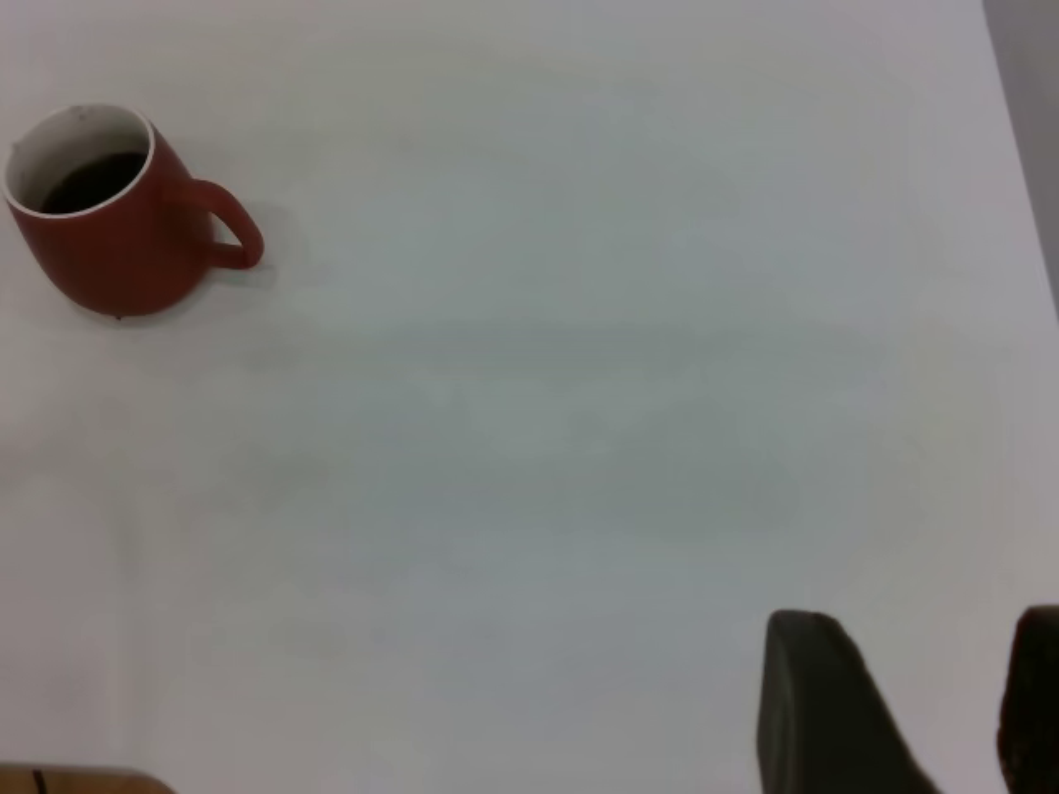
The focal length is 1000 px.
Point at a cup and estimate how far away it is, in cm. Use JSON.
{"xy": [108, 250], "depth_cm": 51.1}
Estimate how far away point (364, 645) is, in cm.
47.5
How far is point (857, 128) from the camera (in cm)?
62.3
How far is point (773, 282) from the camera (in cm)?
56.9
